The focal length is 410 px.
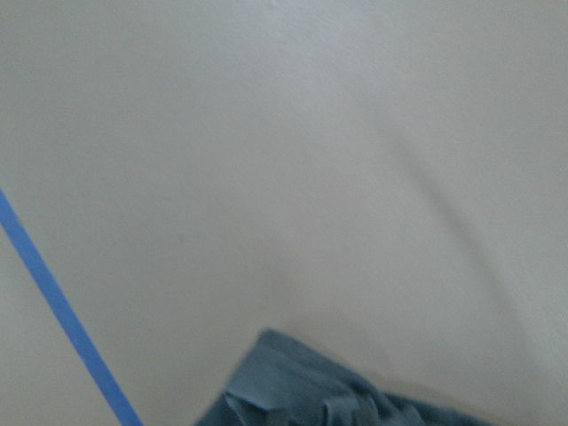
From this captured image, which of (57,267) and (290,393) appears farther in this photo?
(57,267)

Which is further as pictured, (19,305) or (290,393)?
(19,305)

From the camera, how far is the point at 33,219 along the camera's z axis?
218 millimetres

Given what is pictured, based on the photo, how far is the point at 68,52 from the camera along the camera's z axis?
217 millimetres

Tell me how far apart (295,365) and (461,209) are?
0.11 metres

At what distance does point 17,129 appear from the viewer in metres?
0.22

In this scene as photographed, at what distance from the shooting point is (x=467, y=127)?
199mm

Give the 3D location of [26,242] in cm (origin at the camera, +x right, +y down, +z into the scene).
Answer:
(-13.8, 1.7, 21.9)

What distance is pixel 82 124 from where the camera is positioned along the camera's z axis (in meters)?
0.22

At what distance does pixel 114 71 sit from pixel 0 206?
0.315 ft

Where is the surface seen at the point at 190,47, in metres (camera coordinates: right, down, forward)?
(-0.049, -0.085, 0.211)

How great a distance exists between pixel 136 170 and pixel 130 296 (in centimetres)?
6.5

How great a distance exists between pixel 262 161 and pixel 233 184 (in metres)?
0.02

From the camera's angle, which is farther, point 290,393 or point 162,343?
point 162,343

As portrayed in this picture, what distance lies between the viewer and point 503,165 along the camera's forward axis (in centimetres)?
19.7

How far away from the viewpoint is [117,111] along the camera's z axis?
0.21m

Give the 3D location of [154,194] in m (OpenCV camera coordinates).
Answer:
(-0.067, -0.009, 0.212)

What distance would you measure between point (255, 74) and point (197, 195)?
68mm

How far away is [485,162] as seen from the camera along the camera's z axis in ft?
0.65

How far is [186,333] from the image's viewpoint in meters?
0.21

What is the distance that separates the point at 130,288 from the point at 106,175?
0.06 metres
